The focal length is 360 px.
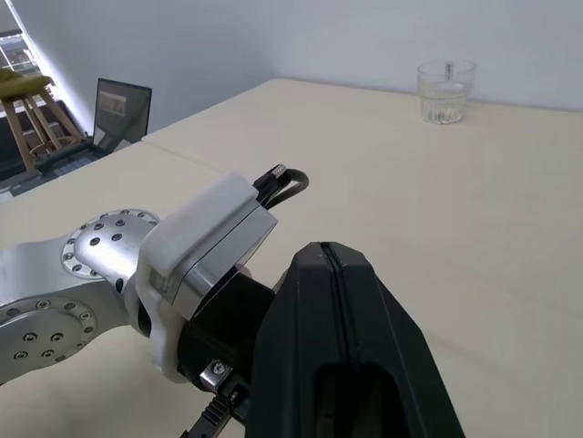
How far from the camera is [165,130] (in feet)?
2.473

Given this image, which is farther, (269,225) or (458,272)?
(458,272)

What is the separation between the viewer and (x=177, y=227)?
0.118 m

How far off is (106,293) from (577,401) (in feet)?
0.967

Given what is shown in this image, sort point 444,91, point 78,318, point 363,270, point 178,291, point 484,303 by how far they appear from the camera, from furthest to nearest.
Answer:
1. point 444,91
2. point 484,303
3. point 78,318
4. point 178,291
5. point 363,270

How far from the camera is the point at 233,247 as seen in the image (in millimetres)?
122

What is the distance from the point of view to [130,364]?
296 millimetres

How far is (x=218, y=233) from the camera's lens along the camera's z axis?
0.121 meters

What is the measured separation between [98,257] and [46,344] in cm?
5.7

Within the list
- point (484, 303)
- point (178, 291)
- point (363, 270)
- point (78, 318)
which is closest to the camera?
point (363, 270)

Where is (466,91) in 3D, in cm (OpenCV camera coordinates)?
(27.3, -19.2, 53.2)

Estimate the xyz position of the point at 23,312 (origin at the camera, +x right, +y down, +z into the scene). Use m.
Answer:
(-0.138, 0.049, 0.186)

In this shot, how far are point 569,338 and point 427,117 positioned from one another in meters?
0.394

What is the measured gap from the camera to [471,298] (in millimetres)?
293

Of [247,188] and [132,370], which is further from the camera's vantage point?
[132,370]

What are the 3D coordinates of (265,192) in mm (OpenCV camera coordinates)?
(-8, -11, 139)

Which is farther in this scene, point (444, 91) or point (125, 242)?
point (444, 91)

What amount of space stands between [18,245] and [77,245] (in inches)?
1.37

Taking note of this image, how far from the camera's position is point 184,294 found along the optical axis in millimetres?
121

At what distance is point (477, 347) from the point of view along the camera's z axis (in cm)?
25.8

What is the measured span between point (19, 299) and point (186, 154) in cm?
47.9

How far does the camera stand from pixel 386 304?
0.070 meters
